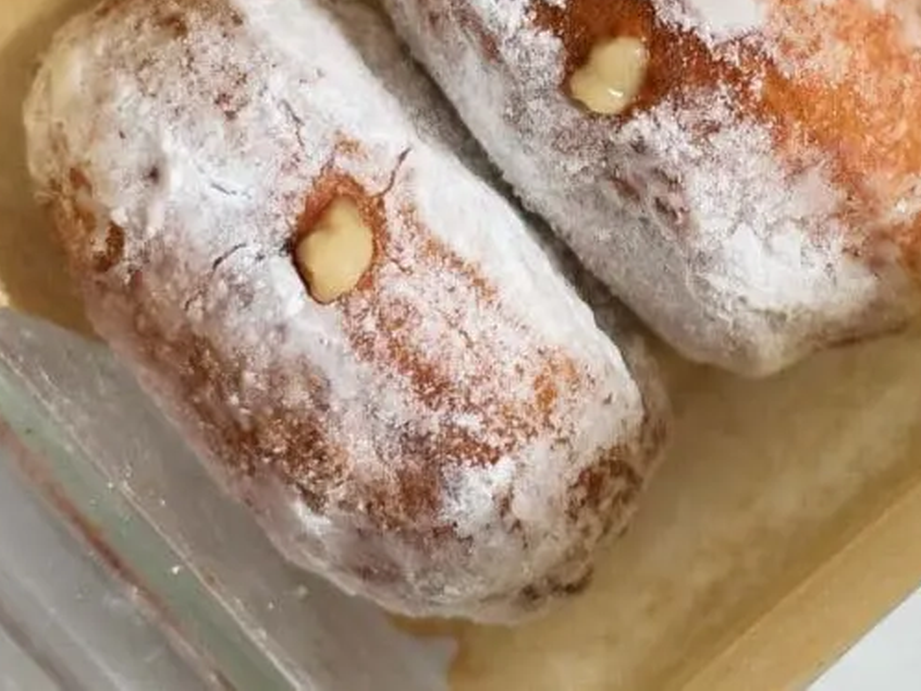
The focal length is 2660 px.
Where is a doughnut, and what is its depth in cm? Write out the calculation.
Pixel: (337, 292)
Opposite edges: (104, 2), (576, 588)
Size in pixels = √((576 - 104)² + (588 - 2)²) = 752 px
Physical size ≈ 8.7 cm
Distance from the camera = focal length · physical size / size in pixels = 2660 · 8.7 / 752 = 30.8 cm
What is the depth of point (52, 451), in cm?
32.4
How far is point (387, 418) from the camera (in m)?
0.30
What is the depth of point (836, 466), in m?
0.34
